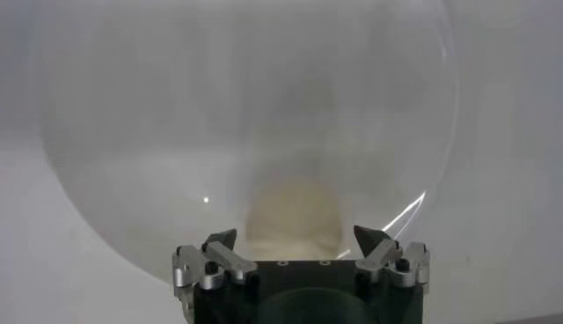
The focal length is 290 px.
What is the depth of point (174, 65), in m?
0.216
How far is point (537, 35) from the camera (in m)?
0.260
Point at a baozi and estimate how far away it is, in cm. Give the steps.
Position in the image: (292, 219)
Opposite edges: (247, 220), (342, 217)
Apparent size = sqrt((342 - 247)^2 + (220 - 217)^2) = 95 px
Real size: about 8.3 cm
Depth = focal length * real size / apparent size = 290 * 8.3 / 95 = 25.3 cm
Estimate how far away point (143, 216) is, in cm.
23.2
